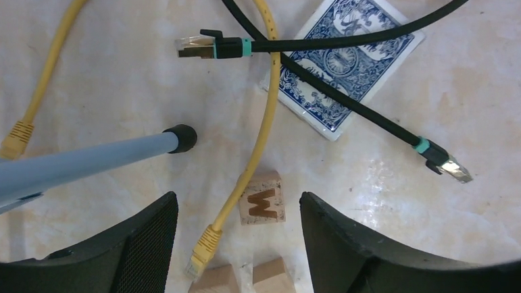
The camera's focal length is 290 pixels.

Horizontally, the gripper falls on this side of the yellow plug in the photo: right
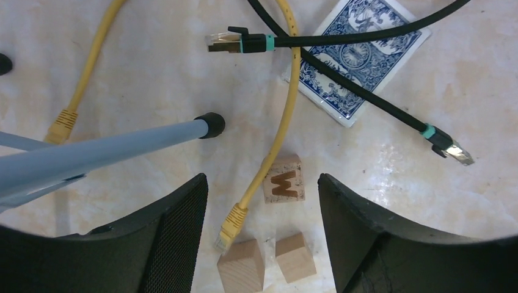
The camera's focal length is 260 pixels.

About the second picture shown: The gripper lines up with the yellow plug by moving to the left.
